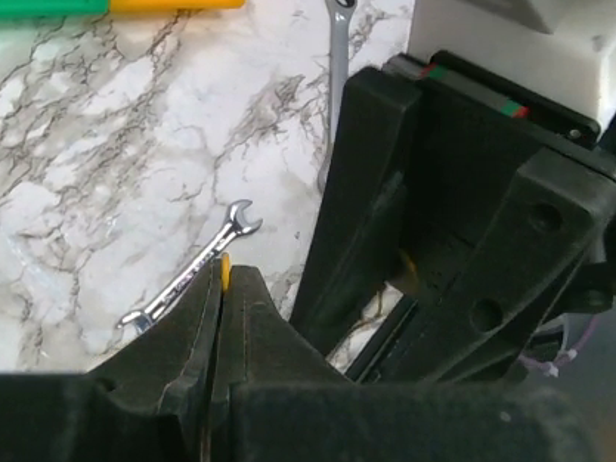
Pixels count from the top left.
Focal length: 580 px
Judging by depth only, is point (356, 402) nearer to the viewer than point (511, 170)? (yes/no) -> yes
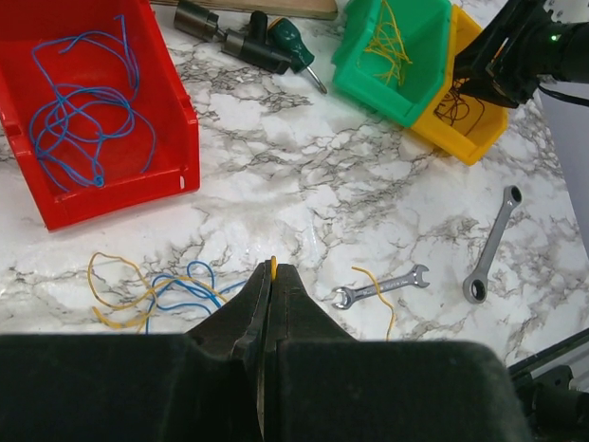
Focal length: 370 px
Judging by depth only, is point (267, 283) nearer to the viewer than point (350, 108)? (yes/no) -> yes
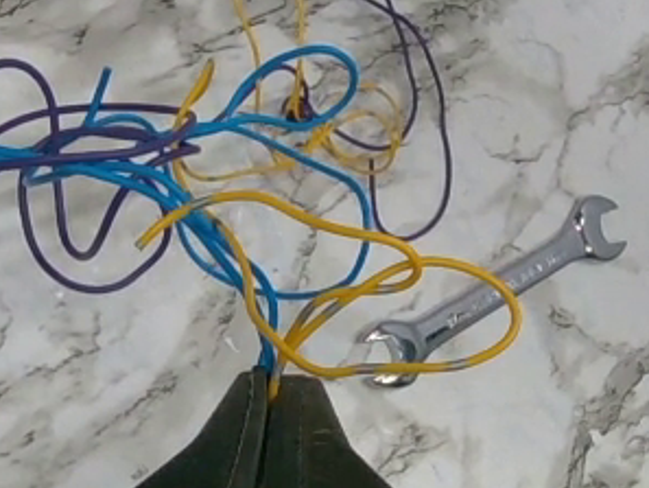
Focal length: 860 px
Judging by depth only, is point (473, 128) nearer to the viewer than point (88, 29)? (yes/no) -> no
